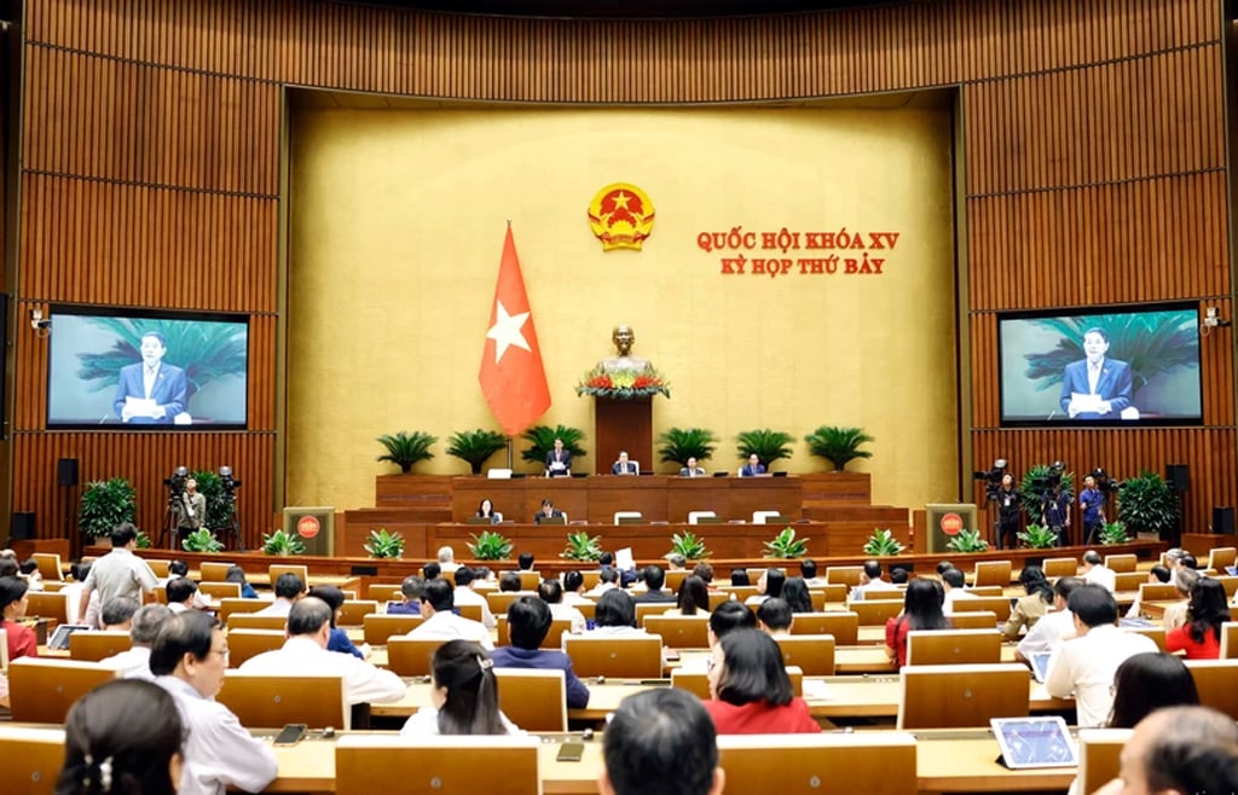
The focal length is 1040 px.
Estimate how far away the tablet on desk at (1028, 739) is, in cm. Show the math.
Endpoints: (998, 746), (1075, 742)
Real span ≈ 20.5 cm
Span in the image = √((1075 − 998)² + (746 − 742)²) = 77 px
Distance from the camera = focal length × real span ÷ span in the image = 1040 × 20.5 ÷ 77 = 276.9 cm
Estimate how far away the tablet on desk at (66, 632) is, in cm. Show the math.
Endpoints: (49, 649), (81, 625)
Real span ≈ 19.0 cm
Span in the image = √((81 − 49)² + (649 − 625)²) = 40 px
Distance from the camera = focal length × real span ÷ span in the image = 1040 × 19.0 ÷ 40 = 494.0 cm
